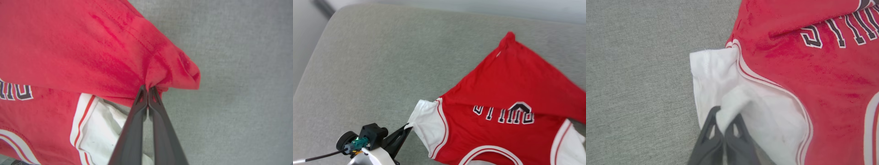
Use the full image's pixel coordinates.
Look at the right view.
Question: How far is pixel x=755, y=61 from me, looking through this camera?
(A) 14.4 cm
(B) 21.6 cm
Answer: B

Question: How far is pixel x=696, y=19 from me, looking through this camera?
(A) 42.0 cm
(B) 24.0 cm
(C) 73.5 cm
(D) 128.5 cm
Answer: B

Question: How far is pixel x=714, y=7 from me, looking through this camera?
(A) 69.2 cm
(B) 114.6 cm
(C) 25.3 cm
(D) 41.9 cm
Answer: C

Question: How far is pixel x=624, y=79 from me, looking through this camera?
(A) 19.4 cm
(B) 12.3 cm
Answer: A

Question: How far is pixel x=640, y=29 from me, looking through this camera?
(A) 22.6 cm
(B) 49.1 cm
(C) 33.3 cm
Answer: A

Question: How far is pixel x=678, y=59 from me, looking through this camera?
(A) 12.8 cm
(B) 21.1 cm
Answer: B

